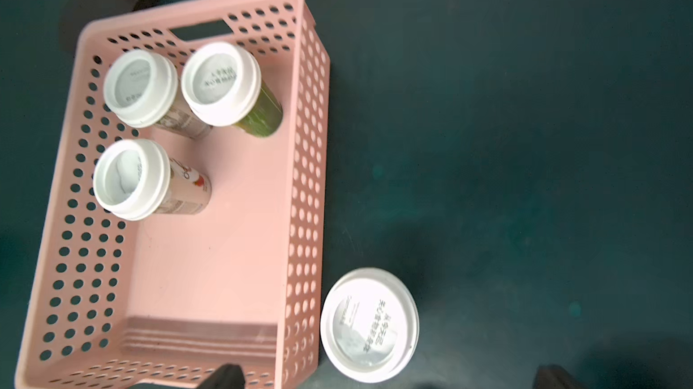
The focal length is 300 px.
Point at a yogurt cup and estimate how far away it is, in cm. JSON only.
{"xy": [369, 318], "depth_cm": 21.3}
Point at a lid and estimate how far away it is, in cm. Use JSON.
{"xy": [220, 82], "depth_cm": 28.6}
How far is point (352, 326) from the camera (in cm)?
21.5
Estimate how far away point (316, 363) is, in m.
0.285
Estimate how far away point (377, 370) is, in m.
0.206
